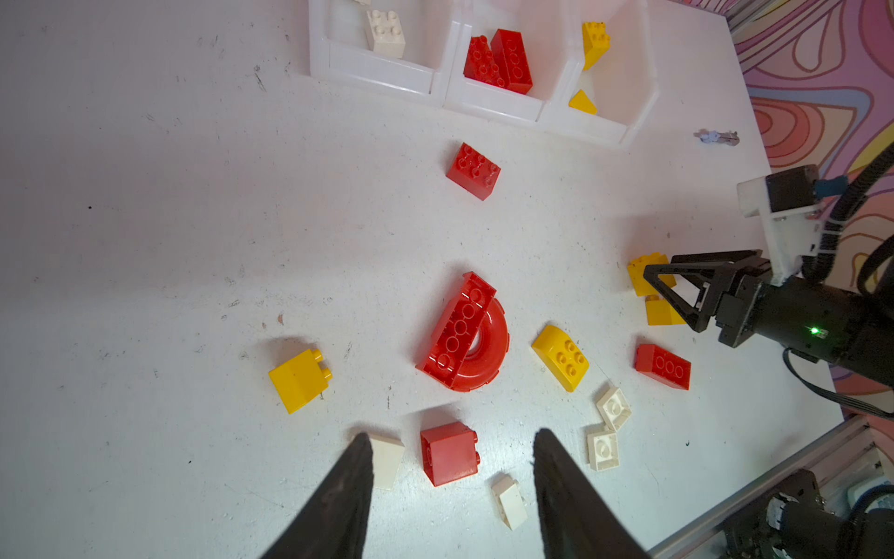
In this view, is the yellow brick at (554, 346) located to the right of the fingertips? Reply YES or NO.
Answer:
YES
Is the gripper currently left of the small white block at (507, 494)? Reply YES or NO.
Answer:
YES
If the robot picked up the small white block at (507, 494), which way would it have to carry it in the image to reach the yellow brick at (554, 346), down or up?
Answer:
up
